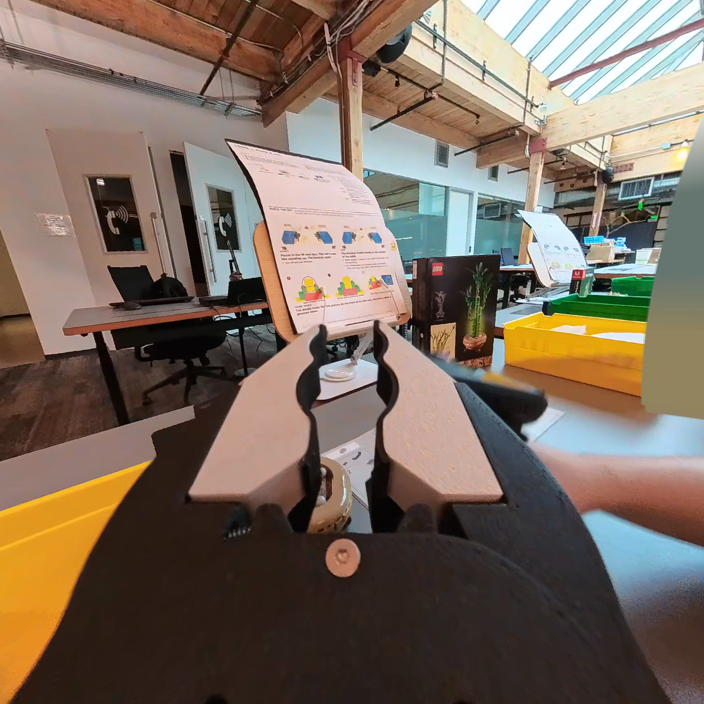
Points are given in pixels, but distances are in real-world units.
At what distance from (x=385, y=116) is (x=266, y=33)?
2.144 metres

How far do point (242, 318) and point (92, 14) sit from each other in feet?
11.481

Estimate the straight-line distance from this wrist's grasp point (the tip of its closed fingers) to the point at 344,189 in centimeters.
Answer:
59.6

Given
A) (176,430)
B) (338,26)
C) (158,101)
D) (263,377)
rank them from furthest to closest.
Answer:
(158,101)
(338,26)
(176,430)
(263,377)

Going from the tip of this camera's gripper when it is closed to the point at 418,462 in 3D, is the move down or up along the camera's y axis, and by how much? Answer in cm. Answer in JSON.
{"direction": "down", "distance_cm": 4.1}

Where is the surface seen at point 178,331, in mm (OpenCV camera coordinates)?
(-894, -107, 1524)

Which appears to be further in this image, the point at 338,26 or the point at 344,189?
the point at 338,26

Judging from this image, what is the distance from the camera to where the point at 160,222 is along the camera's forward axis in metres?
3.511

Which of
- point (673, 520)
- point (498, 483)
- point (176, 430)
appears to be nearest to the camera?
point (498, 483)

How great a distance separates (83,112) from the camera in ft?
10.301

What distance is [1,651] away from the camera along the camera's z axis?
212mm

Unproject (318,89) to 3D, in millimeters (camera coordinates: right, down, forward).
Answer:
(-395, -3057, 3437)

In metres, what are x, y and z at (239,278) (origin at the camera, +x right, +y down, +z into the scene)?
(-0.753, -0.495, 1.978)

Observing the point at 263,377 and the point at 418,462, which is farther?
the point at 263,377

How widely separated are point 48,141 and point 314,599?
486.2cm

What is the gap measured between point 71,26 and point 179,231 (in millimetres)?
1983

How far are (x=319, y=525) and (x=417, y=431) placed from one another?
0.714 ft

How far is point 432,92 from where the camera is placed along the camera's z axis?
3933mm

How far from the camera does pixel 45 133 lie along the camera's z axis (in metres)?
3.024

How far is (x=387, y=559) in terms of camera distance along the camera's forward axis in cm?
5.0

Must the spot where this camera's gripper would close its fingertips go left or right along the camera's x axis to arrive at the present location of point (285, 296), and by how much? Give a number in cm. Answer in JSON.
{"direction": "left", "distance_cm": 11.6}

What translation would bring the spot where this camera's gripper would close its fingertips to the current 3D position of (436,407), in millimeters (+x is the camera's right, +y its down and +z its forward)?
(25, 30, -68)

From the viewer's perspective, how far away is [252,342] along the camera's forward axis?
382.4 cm

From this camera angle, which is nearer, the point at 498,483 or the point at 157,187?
the point at 498,483

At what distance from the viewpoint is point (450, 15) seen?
11.781 ft

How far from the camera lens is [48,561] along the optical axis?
0.730ft

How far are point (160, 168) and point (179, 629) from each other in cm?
483.4
